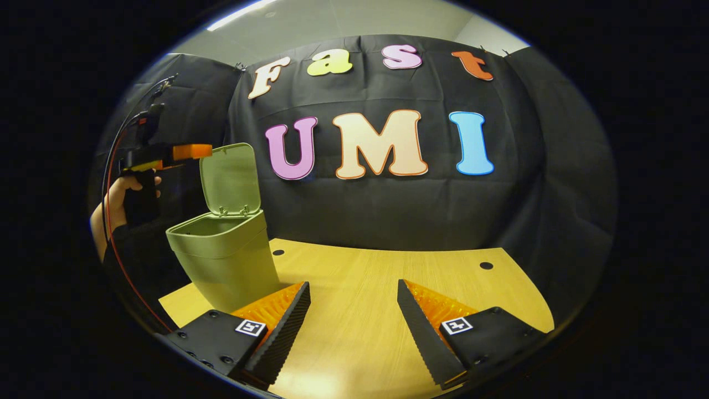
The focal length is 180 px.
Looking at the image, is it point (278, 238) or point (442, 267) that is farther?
point (278, 238)

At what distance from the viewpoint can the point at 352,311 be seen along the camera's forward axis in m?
0.400

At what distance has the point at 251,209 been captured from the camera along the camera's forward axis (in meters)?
0.424

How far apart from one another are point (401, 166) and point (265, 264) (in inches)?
23.82

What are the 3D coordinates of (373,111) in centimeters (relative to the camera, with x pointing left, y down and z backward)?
(-7.3, -44.4, -63.8)

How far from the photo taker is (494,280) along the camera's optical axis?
408 millimetres

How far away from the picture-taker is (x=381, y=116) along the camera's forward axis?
2.087 feet

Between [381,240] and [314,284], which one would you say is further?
[381,240]

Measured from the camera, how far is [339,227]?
0.793 metres

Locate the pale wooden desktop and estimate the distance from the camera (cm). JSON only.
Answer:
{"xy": [388, 277], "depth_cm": 54.8}

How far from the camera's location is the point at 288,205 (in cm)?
83.7

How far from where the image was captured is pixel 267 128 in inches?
29.93

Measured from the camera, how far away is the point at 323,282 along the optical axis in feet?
1.740

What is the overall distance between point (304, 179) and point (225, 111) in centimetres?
78.3

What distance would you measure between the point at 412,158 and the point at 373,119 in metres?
0.242

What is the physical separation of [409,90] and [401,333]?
3.137 feet

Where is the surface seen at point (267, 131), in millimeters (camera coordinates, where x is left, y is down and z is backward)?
(462, -438, -764)

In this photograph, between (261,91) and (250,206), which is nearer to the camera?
(250,206)
